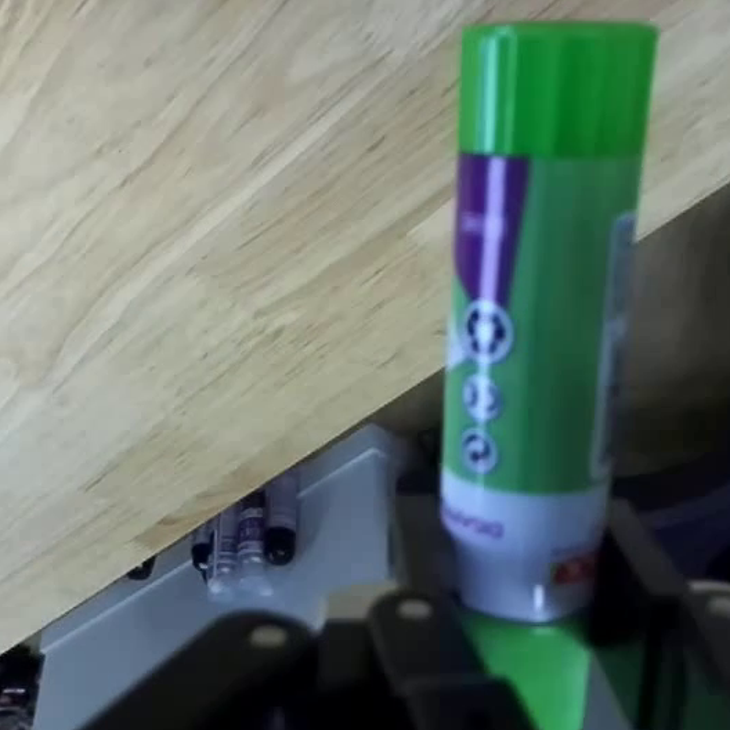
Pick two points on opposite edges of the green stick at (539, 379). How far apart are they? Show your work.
True size ≈ 2.4 cm
Edges: (447, 370), (617, 388)
Size in pixels = sqrt((617 - 447)^2 + (388 - 370)^2) = 171 px
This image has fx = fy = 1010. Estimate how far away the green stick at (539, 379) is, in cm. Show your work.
Depth = focal length * true size / size in pixels = 1010 * 2.4 / 171 = 14.2 cm
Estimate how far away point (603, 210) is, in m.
0.133
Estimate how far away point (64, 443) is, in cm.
50.8
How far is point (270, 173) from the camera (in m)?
0.372
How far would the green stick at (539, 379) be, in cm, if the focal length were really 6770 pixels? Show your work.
Depth = focal length * true size / size in pixels = 6770 * 2.4 / 171 = 95.0 cm
